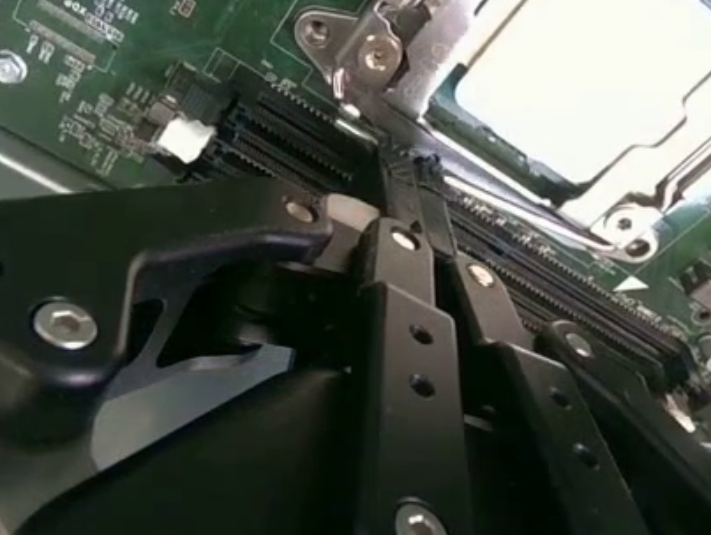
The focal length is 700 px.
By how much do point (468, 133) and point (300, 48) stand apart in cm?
4.1

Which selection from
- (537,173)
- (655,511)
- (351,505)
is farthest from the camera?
(537,173)

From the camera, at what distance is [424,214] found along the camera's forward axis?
0.445ft

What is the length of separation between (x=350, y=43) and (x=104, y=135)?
63 millimetres

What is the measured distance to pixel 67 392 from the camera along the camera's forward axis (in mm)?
67

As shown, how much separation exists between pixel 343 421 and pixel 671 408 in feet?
0.453

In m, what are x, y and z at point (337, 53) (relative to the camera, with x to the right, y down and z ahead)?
(-0.004, -0.044, 0.142)

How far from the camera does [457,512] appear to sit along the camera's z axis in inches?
2.69

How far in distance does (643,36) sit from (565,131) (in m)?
0.024

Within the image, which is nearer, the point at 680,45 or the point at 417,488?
the point at 417,488

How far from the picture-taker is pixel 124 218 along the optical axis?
0.089m

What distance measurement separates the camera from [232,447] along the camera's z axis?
0.235ft

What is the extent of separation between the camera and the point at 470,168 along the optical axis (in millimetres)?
159

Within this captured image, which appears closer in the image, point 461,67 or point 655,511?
point 655,511

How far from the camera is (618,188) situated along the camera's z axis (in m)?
0.155

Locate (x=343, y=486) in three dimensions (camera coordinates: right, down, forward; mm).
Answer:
(-1, 21, 69)

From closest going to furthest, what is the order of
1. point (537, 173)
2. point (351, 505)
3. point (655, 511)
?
point (351, 505) < point (655, 511) < point (537, 173)

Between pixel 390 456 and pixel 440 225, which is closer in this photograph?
pixel 390 456

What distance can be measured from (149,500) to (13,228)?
3.6 cm

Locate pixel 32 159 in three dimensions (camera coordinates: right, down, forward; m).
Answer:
(-0.076, -0.025, 0.163)

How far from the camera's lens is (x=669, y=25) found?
130mm

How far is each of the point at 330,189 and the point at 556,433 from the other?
0.090m

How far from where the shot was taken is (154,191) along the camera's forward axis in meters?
0.097
